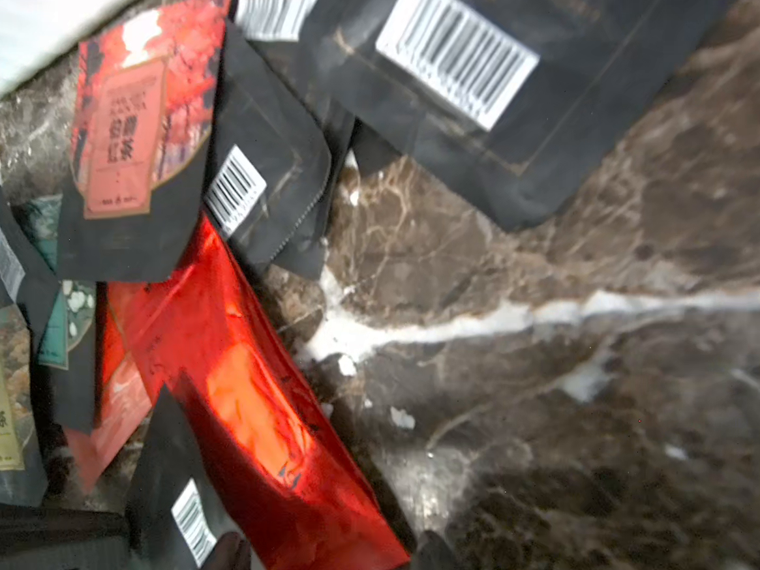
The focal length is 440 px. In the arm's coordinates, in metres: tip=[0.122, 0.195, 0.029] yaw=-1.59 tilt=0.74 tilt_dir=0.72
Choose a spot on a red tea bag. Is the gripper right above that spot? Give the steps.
Red tea bag: at (265, 437)
Spot straight below the gripper: (350, 526)
Error right in the image ≈ -0.022 m
Error up in the image ≈ 0.018 m
Image right, in the arm's axes = (cos(yaw), sin(yaw)) = (cos(-1.59), sin(-1.59)) = (-0.019, -1.000)
Image up, in the arm's axes = (-sin(yaw), cos(yaw)) = (1.000, -0.019)
Move = error right × image right + error up × image up = -0.022 × (-0.019, -1.000) + 0.018 × (1.000, -0.019) = (0.018, 0.022) m
Goal = tip + move = (0.122, 0.195) + (0.018, 0.022) = (0.140, 0.217) m
Length of the move = √(0.018² + 0.022²) = 0.028 m
Lined up (within 0.02 m)? 0.028 ≥ 0.02, so no
